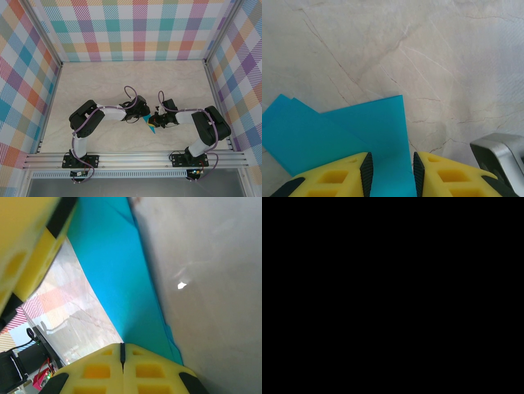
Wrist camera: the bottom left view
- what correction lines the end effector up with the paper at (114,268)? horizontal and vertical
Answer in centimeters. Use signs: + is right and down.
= (-0.4, -4.6)
